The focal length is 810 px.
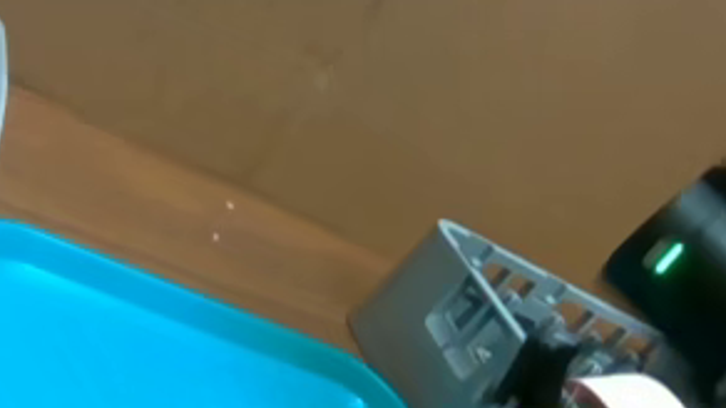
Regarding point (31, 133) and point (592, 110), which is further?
point (592, 110)

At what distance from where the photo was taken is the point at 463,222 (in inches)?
31.28

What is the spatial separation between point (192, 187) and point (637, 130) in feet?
1.408

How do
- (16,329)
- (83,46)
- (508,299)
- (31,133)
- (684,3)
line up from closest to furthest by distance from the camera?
(16,329) → (31,133) → (83,46) → (508,299) → (684,3)

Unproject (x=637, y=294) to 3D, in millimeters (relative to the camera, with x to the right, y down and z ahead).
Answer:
(103, 35, 313)

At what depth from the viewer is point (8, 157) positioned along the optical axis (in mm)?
484

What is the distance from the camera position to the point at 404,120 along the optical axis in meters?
0.708

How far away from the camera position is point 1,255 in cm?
39.0

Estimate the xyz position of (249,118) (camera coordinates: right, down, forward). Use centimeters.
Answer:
(-9.3, -6.8, 65.7)

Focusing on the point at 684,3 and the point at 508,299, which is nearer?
the point at 508,299

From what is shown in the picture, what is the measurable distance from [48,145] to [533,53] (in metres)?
0.404

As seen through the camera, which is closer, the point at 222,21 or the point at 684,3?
the point at 222,21

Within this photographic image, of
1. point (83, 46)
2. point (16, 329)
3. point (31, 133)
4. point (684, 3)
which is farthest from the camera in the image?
point (684, 3)

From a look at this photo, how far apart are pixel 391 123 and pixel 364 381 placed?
26.3cm

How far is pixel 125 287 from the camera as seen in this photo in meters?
0.432

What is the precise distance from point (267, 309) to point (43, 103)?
223 millimetres

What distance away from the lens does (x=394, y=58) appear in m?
0.670

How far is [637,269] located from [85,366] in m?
0.246

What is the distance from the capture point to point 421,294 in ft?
1.874

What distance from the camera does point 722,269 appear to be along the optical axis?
0.970 ft

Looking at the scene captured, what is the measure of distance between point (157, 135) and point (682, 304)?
1.461 ft

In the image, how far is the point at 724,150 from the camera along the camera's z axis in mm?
856

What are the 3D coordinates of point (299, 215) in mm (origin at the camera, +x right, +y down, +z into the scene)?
(-58, 11, 723)
